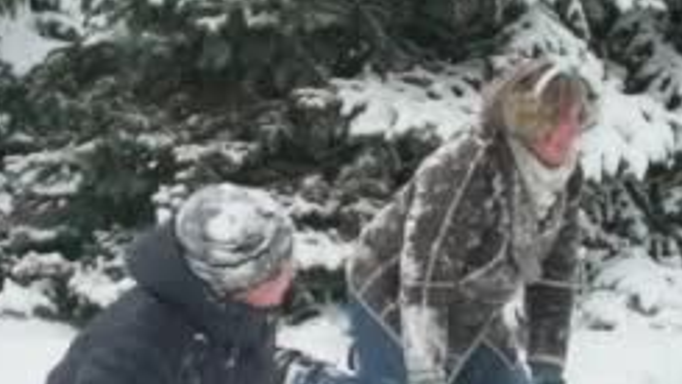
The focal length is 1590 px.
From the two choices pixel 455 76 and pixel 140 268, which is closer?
pixel 140 268

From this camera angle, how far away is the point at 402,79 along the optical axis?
22.6ft

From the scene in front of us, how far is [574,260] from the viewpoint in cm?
478

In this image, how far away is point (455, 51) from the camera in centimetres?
728

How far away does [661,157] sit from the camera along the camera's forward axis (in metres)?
6.78

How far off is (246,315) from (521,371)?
229 cm

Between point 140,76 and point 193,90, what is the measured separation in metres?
0.29

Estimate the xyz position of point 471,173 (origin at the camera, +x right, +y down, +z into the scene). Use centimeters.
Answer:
(37, -5, 456)

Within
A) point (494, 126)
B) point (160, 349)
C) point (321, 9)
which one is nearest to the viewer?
point (160, 349)

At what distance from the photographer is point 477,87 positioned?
6.97 metres

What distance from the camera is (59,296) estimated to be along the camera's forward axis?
718 cm

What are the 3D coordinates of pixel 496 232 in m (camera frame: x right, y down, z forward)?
(0.45, 0.12, 4.62)

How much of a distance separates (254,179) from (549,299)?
2.59 meters

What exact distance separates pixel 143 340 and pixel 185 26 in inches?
164

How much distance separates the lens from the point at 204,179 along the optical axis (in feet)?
22.5

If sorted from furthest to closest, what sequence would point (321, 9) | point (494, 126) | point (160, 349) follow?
point (321, 9) → point (494, 126) → point (160, 349)

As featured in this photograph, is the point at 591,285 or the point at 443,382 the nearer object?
the point at 443,382

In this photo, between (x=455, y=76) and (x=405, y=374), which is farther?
(x=455, y=76)

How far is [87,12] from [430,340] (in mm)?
3421

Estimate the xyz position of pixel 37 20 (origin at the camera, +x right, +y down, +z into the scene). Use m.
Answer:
(-2.07, -1.17, 10.76)

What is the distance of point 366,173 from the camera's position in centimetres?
683

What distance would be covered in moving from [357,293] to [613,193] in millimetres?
2831

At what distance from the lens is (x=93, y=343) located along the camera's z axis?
9.32 feet
